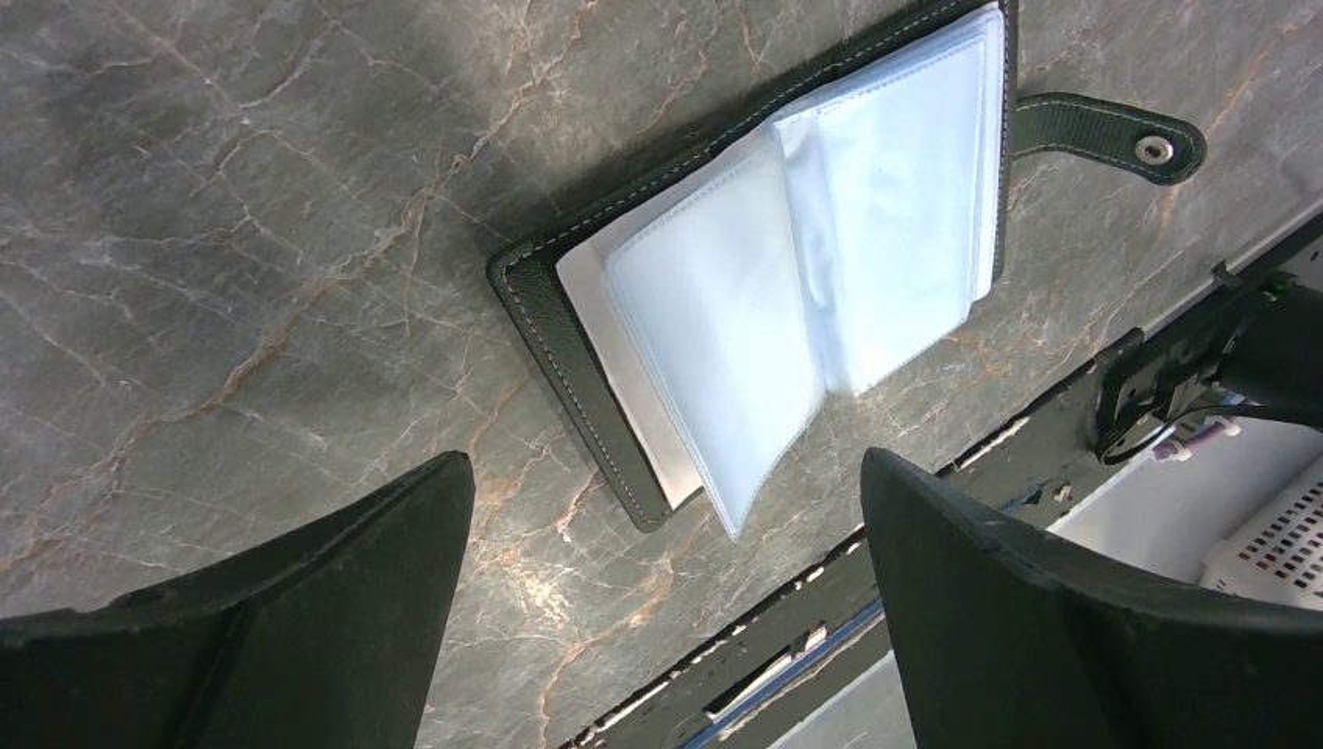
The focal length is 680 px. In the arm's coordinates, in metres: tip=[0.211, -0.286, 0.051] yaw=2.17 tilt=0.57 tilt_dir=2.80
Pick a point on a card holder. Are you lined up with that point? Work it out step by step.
Card holder: at (1095, 128)
Spot straight below the gripper: (612, 399)
Offset right in the picture: about 0.158 m
Offset up in the picture: about 0.052 m
Picture right, in the arm's axes = (cos(yaw), sin(yaw)) = (cos(2.17), sin(2.17)) = (-0.564, 0.826)
Picture up, in the arm's axes = (-sin(yaw), cos(yaw)) = (-0.826, -0.564)
Move = offset right * picture right + offset up * picture up = 0.158 * (-0.564, 0.826) + 0.052 * (-0.826, -0.564) = (-0.132, 0.101) m
Target = tip + move = (0.211, -0.286) + (-0.132, 0.101) = (0.079, -0.185) m
Length of the move = sqrt((-0.132)^2 + 0.101^2) = 0.166 m
Lined up (within 0.02 m)? 0.166 >= 0.02, so no
